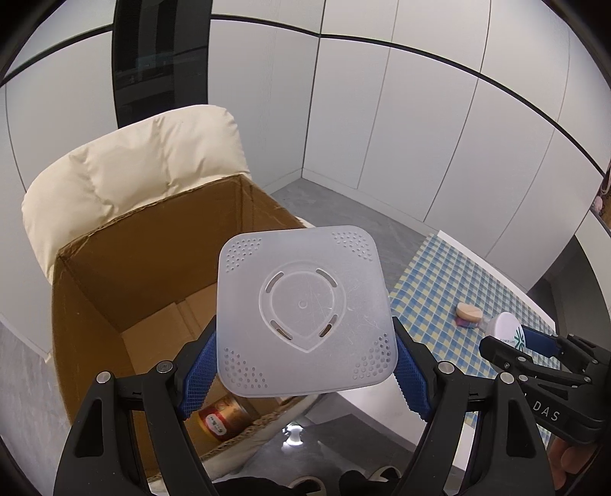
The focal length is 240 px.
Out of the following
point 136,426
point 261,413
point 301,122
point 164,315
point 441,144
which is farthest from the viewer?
point 301,122

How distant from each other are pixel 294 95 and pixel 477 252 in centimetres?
141.9

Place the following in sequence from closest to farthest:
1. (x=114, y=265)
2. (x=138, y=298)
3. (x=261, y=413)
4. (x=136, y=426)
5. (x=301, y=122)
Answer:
(x=136, y=426)
(x=114, y=265)
(x=261, y=413)
(x=138, y=298)
(x=301, y=122)

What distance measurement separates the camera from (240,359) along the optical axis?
92mm

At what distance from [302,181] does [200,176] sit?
4.067ft

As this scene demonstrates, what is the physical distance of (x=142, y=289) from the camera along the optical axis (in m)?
0.311

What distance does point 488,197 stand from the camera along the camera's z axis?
942 millimetres

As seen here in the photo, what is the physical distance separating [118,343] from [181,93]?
81.1 centimetres

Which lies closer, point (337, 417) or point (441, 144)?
point (337, 417)

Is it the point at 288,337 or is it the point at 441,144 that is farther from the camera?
the point at 441,144

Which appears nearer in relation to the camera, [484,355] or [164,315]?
[484,355]

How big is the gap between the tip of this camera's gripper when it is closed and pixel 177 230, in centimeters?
26.1

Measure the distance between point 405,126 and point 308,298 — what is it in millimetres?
1285

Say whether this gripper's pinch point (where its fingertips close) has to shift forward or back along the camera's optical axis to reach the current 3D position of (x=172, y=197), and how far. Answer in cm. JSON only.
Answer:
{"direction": "forward", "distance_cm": 13.6}

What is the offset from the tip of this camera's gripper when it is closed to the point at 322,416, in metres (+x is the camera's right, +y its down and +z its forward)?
(0.045, 0.352, 0.346)

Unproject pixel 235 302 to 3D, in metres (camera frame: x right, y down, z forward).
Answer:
(-0.031, 0.020, 0.102)

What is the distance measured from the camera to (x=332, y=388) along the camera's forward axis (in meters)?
0.089

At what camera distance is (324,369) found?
9.1 cm

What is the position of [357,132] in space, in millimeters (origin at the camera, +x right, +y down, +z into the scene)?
(314, -734, 1206)

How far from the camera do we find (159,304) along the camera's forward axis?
35.9 cm

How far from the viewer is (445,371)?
6.7cm

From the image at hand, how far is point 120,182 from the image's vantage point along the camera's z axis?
33.4 centimetres

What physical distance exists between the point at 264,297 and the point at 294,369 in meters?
0.034

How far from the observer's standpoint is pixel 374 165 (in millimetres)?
1274

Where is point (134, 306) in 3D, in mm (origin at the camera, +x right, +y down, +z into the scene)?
(-288, 82, 318)

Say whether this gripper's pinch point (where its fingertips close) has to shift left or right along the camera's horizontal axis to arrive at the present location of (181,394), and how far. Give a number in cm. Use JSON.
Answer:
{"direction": "left", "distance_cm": 4.1}

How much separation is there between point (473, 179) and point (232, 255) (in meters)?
1.319
